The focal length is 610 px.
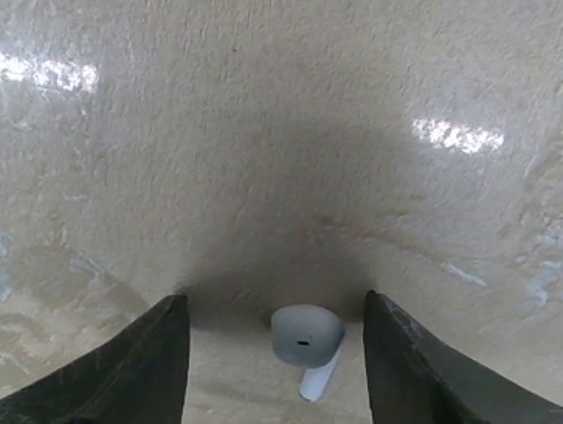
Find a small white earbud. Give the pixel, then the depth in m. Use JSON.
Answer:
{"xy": [303, 337], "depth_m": 0.148}

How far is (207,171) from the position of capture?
133mm

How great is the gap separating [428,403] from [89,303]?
0.096 meters

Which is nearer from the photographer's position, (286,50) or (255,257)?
(286,50)

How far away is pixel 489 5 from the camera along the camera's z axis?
11.7 centimetres

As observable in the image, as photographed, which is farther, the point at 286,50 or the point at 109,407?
the point at 286,50

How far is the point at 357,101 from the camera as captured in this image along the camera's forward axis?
0.412ft

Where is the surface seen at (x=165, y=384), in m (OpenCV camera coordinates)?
(-0.022, 0.033, 0.114)

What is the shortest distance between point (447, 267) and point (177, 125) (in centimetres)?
7.1

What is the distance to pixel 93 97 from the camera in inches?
4.92

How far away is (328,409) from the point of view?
16.7 centimetres

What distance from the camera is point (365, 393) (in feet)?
0.541

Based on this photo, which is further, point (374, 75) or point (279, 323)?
point (279, 323)

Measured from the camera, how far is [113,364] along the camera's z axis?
96mm

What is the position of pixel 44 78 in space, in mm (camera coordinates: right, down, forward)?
(-48, -27, 123)

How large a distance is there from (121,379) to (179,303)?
0.147ft

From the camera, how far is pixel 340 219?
13.9cm

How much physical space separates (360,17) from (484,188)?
0.154ft
